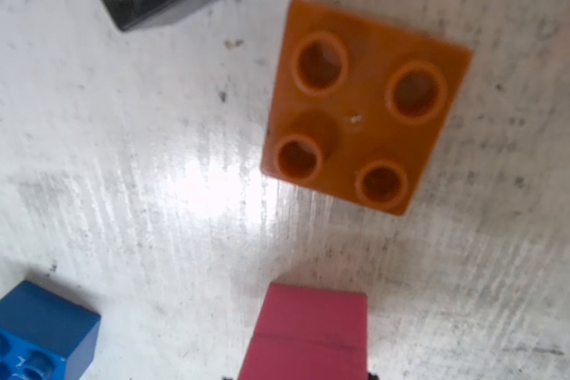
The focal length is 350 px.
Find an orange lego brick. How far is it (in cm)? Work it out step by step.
Location: (368, 78)
Edge pixels: (275, 83), (438, 134)
Apparent size = sqrt((438 - 275)^2 + (134 - 83)^2) = 171 px
Real size: about 3.1 cm
Distance = focal length * real size / apparent size = 350 * 3.1 / 171 = 6.3 cm
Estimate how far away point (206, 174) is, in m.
0.098
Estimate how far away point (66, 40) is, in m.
0.086
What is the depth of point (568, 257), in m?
0.093
